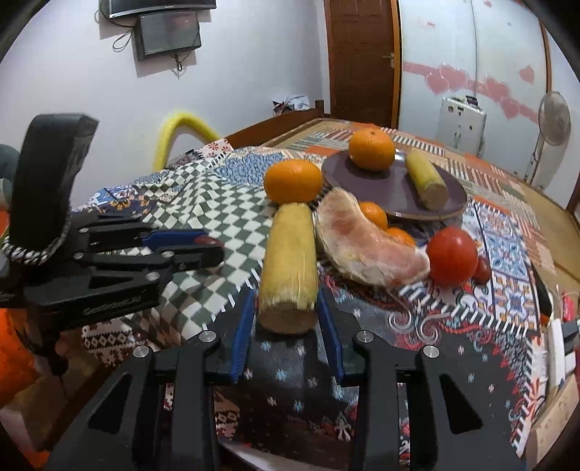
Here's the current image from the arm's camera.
Pixel column 165, row 196 or pixel column 215, row 353, farther from camera?
Answer: pixel column 165, row 196
Pixel column 436, row 204 or pixel column 104, row 286, farther from camera?
Answer: pixel column 436, row 204
Pixel column 188, row 83 or pixel column 301, row 370, farther from camera?
Answer: pixel column 188, row 83
Is pixel column 459, row 123 less than 2000 millimetres out from the lens?
Answer: yep
Any idea how far pixel column 188, row 83 is from pixel column 104, row 286? I need it in millimeters.
Answer: 1467
